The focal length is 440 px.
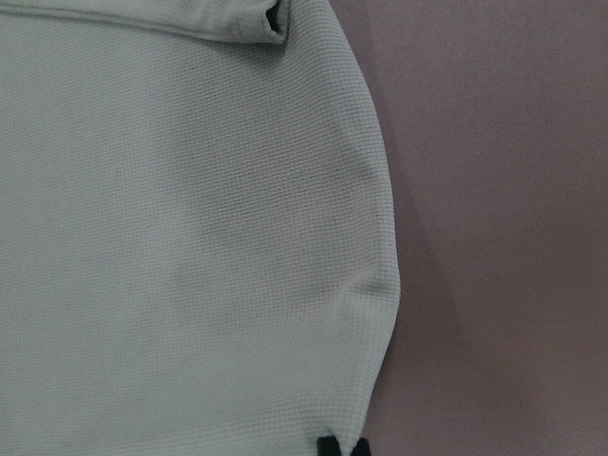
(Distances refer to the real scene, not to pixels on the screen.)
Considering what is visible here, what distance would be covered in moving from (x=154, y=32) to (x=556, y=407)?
273 millimetres

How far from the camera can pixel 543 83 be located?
0.197 m

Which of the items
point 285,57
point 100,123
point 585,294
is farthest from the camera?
point 100,123

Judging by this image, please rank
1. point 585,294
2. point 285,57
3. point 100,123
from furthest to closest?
point 100,123
point 285,57
point 585,294

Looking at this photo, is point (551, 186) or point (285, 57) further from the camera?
point (285, 57)

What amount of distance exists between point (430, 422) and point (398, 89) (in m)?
0.160

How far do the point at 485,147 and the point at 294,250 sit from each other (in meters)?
0.103

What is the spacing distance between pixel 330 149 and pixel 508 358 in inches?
5.03

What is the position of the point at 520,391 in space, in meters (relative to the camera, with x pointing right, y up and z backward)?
(0.098, -0.076, -0.200)

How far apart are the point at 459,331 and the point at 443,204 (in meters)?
0.060

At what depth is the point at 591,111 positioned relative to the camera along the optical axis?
0.193 meters

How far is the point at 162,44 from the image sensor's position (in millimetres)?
237

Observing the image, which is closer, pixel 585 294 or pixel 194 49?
pixel 585 294

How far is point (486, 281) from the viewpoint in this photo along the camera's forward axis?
0.203 m

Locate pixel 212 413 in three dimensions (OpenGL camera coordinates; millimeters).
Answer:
(-42, -85, -200)

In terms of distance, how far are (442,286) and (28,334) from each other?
0.770 ft

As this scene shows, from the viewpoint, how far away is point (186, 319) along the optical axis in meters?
0.235

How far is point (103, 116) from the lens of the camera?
245mm

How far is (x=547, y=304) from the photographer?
197 millimetres

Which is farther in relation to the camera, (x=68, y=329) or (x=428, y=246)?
(x=68, y=329)

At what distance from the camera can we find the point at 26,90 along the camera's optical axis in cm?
25.6

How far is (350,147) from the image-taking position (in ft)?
0.680

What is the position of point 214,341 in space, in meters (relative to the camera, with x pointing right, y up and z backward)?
(-0.048, -0.060, -0.230)
